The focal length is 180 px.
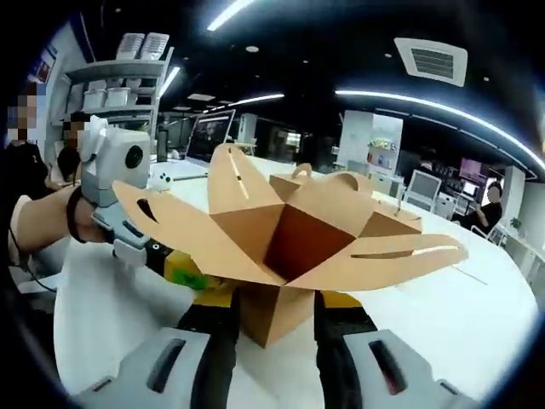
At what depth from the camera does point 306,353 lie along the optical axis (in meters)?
0.11

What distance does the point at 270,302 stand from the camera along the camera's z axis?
0.10m

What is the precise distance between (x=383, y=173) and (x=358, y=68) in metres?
2.15

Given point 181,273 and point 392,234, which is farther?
point 392,234

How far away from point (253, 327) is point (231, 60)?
395.9 centimetres

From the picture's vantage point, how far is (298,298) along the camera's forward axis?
11.4cm

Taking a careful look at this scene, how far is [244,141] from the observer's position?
563.9 cm

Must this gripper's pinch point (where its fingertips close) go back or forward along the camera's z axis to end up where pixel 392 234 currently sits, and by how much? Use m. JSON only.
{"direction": "forward", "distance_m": 0.086}

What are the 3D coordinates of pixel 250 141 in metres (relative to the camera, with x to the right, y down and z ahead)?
(-0.861, -2.106, 5.577)

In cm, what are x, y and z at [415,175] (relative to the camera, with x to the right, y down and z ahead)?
(180.8, -38.5, 182.1)

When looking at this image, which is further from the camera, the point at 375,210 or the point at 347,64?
the point at 347,64

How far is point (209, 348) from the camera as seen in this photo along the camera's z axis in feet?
0.16

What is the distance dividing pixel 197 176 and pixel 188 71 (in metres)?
4.21

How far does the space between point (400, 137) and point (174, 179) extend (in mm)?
4124

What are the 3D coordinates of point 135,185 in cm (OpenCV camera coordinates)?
(-14.4, -2.0, 14.1)

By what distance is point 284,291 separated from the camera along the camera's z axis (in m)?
0.10

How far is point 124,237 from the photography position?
98 mm

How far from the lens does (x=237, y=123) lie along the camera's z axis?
5537 millimetres

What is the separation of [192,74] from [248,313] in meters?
4.89

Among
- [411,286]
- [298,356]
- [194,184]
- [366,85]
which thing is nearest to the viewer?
[298,356]

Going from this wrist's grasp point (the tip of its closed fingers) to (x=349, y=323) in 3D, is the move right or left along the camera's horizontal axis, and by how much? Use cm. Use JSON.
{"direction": "right", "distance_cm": 2.0}

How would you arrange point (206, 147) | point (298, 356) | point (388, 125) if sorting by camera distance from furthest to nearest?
point (388, 125)
point (206, 147)
point (298, 356)

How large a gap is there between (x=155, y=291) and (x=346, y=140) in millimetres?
5616

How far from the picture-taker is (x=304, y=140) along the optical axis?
4.92m

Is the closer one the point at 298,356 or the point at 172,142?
the point at 298,356

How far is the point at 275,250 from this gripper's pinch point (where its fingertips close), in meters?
0.05

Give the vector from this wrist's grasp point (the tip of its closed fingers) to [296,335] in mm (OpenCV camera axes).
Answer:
(6, 60, 1)
